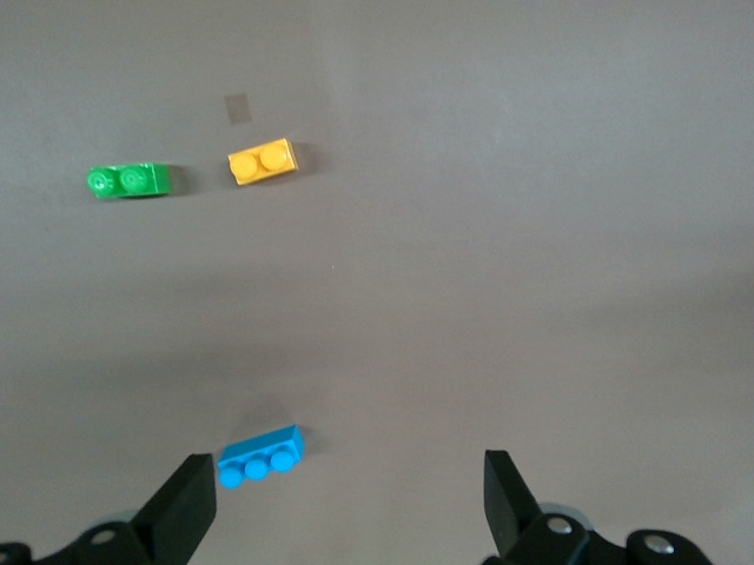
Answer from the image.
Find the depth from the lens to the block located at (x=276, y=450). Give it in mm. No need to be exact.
537 mm.
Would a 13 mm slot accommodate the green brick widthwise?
Nope.
